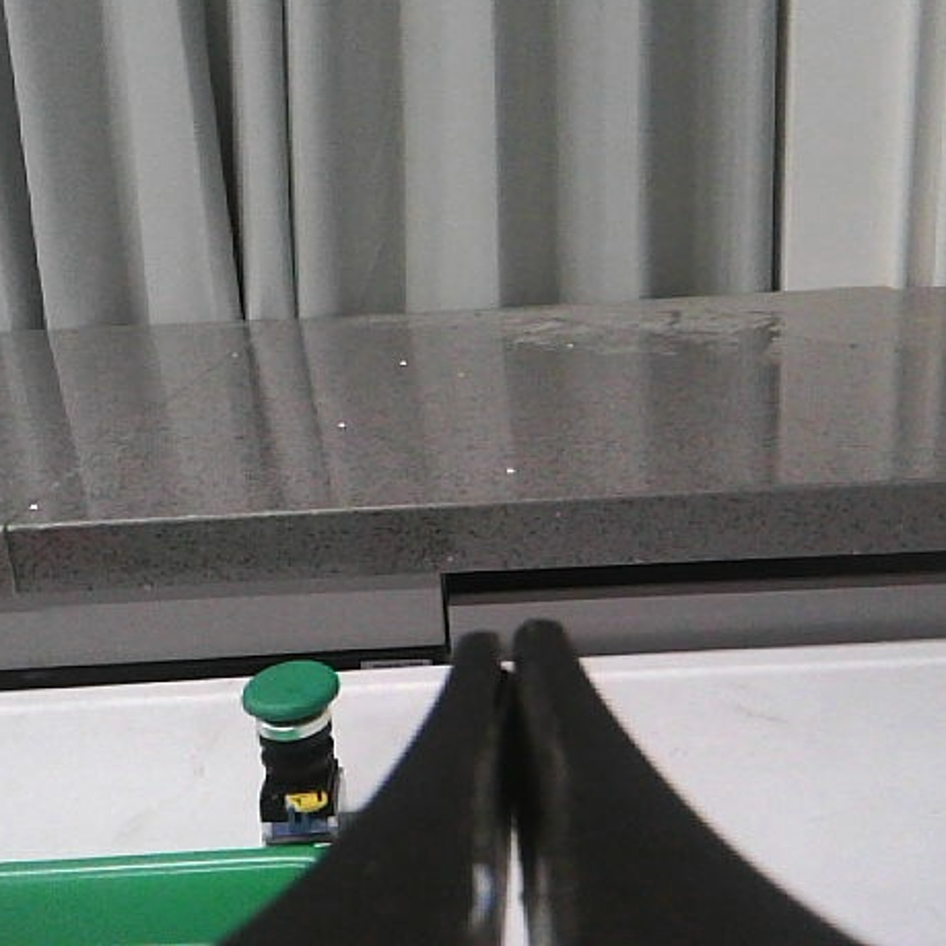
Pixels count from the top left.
Input: Planning a pinch grasp on the green button: how wide is it? [mm] Roughly is fine. Spell it out.
Output: thirty-six millimetres
